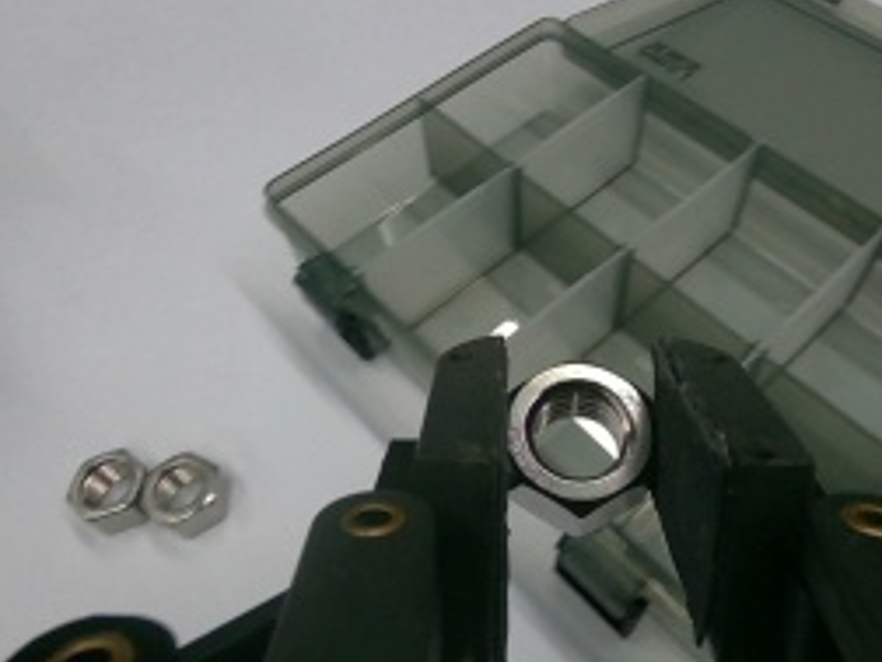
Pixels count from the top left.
> Based on the image, is the steel nut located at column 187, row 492 more than 0.04 m across? Reply YES or NO.
NO
> With the wrist camera held in place, toward which side should the steel nut be moved to centre it horizontally in the image?
Right
